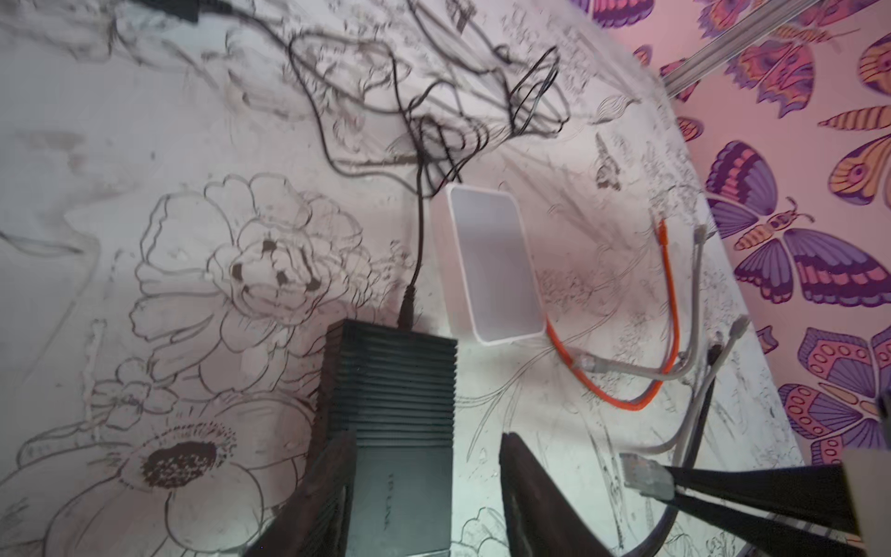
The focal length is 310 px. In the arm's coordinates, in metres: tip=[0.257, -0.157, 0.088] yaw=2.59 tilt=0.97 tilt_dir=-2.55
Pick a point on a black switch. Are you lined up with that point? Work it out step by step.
Black switch: pixel (390, 376)
Where the gripper would land if lowered straight down: (343, 436)
Gap right in the picture ≈ 0.011 m
Gap up in the picture ≈ 0.026 m
Picture right, in the arm's axes = (cos(yaw), sin(yaw)) = (cos(2.59), sin(2.59)) = (-0.852, 0.524)
Picture up, in the arm's axes = (-sin(yaw), cos(yaw)) = (-0.524, -0.852)
Move = gap right × picture right + gap up × picture up = 0.011 × (-0.852, 0.524) + 0.026 × (-0.524, -0.852) = (-0.023, -0.016) m
Target = tip + move = (0.257, -0.157) + (-0.023, -0.016) = (0.234, -0.173) m
Distance to move = √((-0.023)² + (-0.016)²) = 0.028 m
Lined up (within 0.02 m)? 0.028 ≥ 0.02, so no
